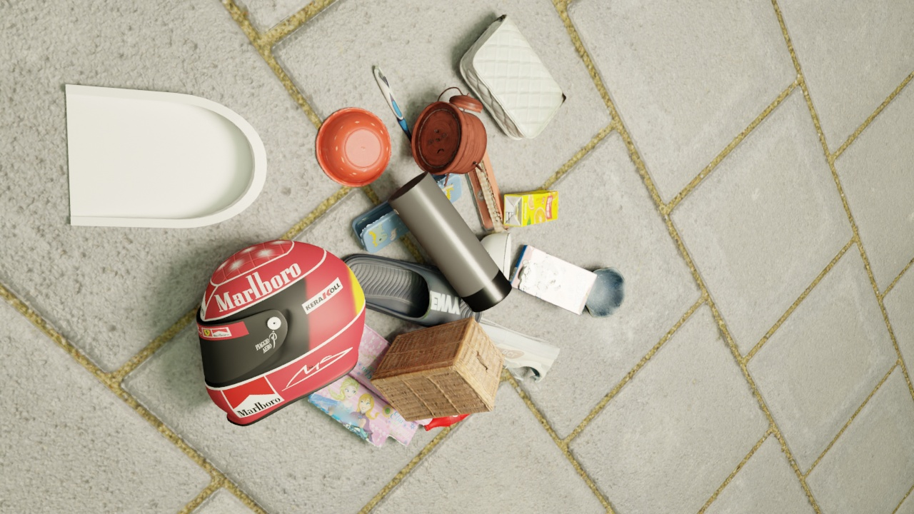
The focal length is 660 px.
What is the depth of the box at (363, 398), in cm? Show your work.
Edges: (333, 382), (409, 442)
Actual size parallel to the image plane ≈ 17.1 cm
Apparent size = √((409 − 333)² + (442 − 382)²) = 97 px
Depth = focal length × actual size / apparent size = 660 × 17.1 / 97 = 116.4 cm
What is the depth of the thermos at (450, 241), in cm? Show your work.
Edges: (405, 183), (496, 305)
Actual size parallel to the image plane ≈ 25.1 cm
Apparent size = √((496 − 405)² + (305 − 183)²) = 152 px
Depth = focal length × actual size / apparent size = 660 × 25.1 / 152 = 109.0 cm
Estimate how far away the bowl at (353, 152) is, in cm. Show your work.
Edges: (353, 107), (353, 187)
Actual size parallel to the image plane ≈ 13.0 cm
Apparent size = 187 − 107 = 80 px
Depth = focal length × actual size / apparent size = 660 × 13.0 / 80 = 107.2 cm
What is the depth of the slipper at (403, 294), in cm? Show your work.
Edges: (343, 258), (479, 320)
Actual size parallel to the image plane ≈ 25.5 cm
Apparent size = √((479 − 343)² + (320 − 258)²) = 149 px
Depth = focal length × actual size / apparent size = 660 × 25.5 / 149 = 113.0 cm
